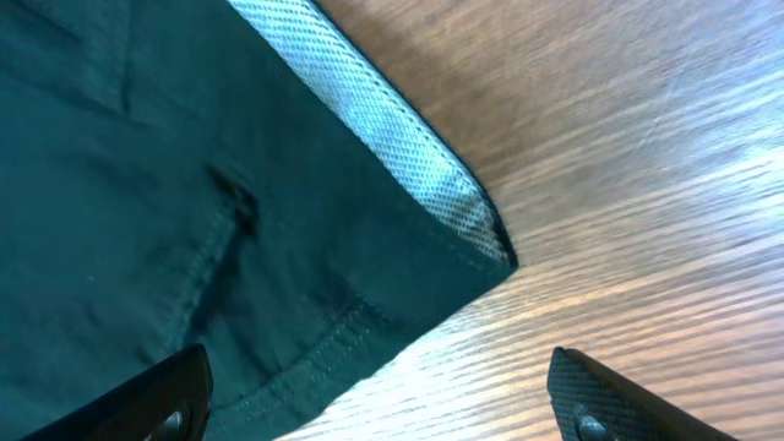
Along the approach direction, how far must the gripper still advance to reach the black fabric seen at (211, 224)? Around 4.8 cm
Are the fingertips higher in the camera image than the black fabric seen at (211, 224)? No
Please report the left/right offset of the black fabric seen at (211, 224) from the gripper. Left 5.9 cm
